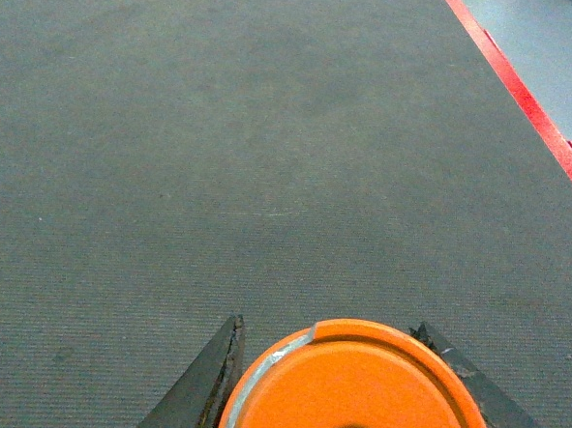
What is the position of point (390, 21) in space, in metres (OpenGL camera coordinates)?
(0.147, 0.271, -0.547)

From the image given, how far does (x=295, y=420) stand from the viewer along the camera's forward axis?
0.062 meters

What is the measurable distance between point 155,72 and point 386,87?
253 millimetres

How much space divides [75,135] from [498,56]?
0.504m

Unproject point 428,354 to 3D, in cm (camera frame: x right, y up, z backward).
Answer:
(2.6, -2.6, -7.2)

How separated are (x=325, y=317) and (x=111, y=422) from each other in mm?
134

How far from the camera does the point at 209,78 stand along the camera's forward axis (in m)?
0.417

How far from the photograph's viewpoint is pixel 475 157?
357mm

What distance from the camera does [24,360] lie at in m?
0.223

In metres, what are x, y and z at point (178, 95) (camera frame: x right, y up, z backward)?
(-0.109, 0.121, -0.395)

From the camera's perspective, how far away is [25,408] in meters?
0.207

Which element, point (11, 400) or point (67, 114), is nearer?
point (11, 400)

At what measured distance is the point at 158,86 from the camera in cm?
40.4

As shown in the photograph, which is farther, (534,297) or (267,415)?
(534,297)

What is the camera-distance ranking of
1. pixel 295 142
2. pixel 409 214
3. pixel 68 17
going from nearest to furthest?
1. pixel 409 214
2. pixel 295 142
3. pixel 68 17

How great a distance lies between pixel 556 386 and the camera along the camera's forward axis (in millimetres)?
226

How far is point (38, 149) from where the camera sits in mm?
336

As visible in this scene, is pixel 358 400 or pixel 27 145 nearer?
pixel 358 400

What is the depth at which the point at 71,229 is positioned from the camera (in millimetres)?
282

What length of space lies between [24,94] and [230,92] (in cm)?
20.4

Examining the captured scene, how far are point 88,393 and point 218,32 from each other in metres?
0.431

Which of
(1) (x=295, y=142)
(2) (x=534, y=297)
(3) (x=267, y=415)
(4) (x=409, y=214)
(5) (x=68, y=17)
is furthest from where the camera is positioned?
(5) (x=68, y=17)

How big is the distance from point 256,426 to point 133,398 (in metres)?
0.182
